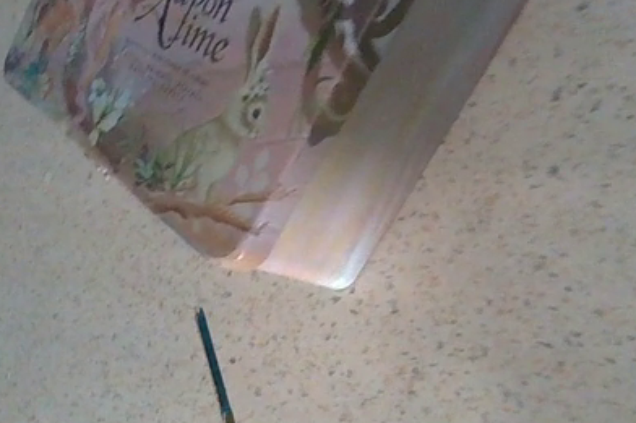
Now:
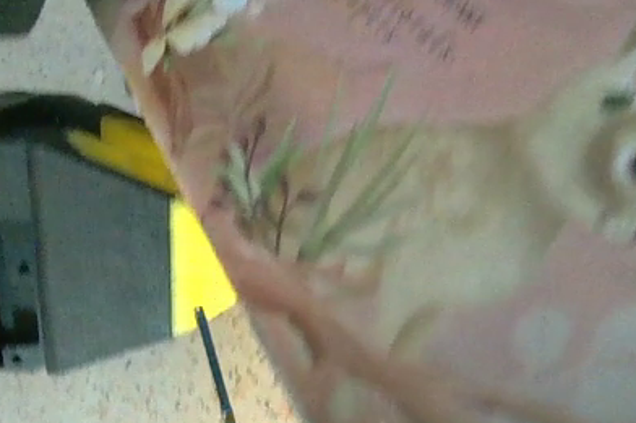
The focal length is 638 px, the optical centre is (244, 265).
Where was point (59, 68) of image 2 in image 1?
[18, 180]
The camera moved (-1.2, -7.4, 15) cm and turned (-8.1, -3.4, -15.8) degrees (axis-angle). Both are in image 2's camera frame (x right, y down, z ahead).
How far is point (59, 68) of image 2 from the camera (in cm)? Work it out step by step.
Match in image 1: (18, 180)
Lens distortion: small
Corrected for the turn = (18, 180) rotated by (8.1, 3.4, 15.8) degrees = (97, 34)
Disparity in x = 97 - 59 = 38 px
Pixels from centre = 97 - 244 = -147 px
Depth = (focal length · move right - pixels from centre · move ahead) / disparity = (638 · (-1.2) - (-147) · 15) / 38 = (-765.6 - (-2205)) / 38 = 1439.4 / 38 = 37.9 cm
